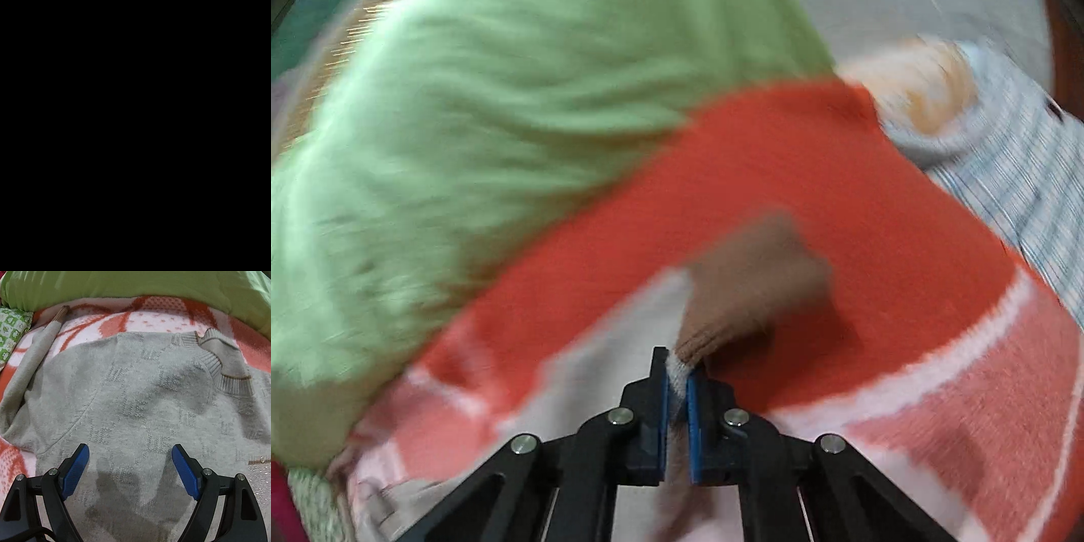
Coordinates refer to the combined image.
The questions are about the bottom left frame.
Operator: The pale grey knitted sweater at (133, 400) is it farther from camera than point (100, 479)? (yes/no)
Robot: Yes.
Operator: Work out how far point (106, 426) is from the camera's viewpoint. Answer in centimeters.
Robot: Approximately 13.7 centimeters.
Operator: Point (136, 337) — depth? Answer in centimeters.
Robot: Approximately 16.7 centimeters.
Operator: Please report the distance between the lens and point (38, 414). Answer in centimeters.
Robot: Approximately 14.2 centimeters.
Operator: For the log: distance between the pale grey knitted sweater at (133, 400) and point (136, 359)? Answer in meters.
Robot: Approximately 0.054 meters.
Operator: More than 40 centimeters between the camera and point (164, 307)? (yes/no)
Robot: No.
